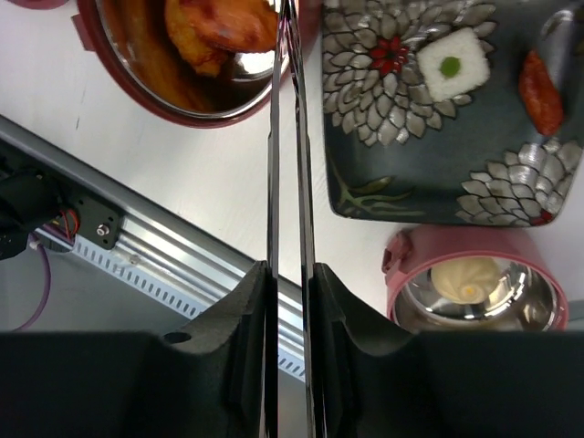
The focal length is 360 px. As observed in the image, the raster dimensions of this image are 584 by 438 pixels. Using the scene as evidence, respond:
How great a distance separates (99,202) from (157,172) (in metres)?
0.088

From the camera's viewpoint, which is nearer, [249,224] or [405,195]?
[405,195]

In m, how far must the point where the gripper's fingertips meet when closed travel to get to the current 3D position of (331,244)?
0.235

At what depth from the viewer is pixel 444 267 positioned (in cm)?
33.0

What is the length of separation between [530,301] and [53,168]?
0.522 metres

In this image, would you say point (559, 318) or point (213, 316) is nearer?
point (213, 316)

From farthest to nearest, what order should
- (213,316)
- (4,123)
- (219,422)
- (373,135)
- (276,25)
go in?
(4,123), (373,135), (276,25), (213,316), (219,422)

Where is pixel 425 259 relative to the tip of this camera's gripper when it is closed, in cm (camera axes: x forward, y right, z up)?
(14.8, 11.0, -1.1)

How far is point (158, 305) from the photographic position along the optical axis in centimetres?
49.8

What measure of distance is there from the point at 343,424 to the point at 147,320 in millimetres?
515

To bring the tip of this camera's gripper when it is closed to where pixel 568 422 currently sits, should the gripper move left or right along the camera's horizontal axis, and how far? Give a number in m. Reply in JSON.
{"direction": "right", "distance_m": 0.024}

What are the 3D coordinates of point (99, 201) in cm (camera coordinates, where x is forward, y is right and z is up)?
(41.3, -22.9, 2.5)

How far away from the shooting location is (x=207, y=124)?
243mm

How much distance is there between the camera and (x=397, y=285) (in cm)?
30.7

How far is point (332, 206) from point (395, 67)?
0.125 meters

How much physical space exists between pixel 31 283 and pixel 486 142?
0.634 meters

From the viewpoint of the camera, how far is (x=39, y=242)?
19.14 inches

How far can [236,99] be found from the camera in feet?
0.928

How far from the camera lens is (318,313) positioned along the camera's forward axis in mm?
115

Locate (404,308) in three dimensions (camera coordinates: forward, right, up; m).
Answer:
(0.366, 0.112, -0.088)

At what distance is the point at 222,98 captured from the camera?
0.922 feet

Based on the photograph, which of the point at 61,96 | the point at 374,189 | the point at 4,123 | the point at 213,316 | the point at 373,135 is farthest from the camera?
the point at 4,123

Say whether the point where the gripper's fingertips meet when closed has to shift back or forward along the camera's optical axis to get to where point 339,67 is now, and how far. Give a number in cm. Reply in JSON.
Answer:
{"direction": "forward", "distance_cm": 12.5}

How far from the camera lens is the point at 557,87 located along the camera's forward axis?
0.247 metres

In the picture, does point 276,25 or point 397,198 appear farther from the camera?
point 397,198

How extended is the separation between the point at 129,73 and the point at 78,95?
0.534 ft

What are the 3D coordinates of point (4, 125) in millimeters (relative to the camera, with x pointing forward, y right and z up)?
(399, -330, 110)
